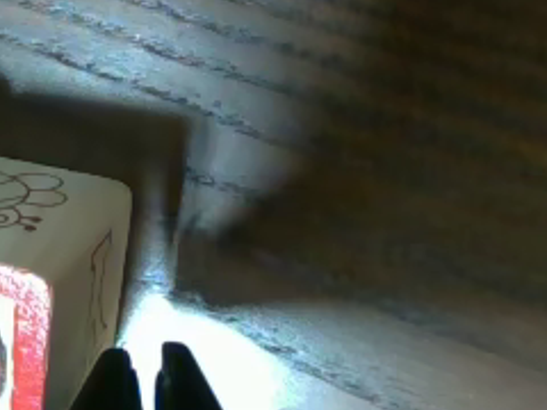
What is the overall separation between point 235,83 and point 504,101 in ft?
0.106

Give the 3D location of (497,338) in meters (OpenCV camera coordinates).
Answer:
(0.028, 0.017, 0.105)

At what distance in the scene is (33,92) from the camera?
0.100m

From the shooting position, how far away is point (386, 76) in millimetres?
95

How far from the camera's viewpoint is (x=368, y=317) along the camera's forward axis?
107 mm

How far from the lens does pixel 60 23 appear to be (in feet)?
0.314

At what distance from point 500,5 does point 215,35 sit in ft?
0.111

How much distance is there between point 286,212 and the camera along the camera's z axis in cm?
10.2

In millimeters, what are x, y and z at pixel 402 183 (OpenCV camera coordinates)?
(16, -3, 99)

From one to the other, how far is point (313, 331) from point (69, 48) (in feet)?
0.171

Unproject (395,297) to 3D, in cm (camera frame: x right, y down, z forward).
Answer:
(1.6, 1.2, 10.5)

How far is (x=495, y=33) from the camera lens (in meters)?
0.092

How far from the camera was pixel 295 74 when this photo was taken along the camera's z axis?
95 millimetres

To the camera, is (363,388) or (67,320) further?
(363,388)

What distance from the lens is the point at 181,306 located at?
0.358 ft

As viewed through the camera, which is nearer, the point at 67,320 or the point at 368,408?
the point at 67,320

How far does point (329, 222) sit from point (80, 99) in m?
0.038

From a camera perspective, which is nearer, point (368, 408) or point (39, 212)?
point (39, 212)

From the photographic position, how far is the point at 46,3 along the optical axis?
0.312 ft
